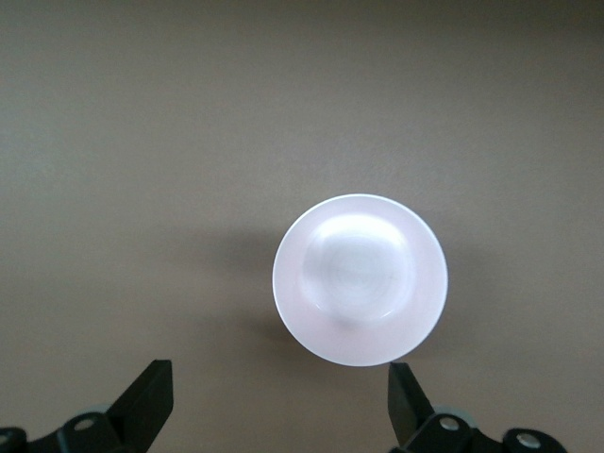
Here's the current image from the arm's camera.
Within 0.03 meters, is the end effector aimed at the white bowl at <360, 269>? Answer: No.
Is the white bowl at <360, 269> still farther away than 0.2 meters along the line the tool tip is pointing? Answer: No.
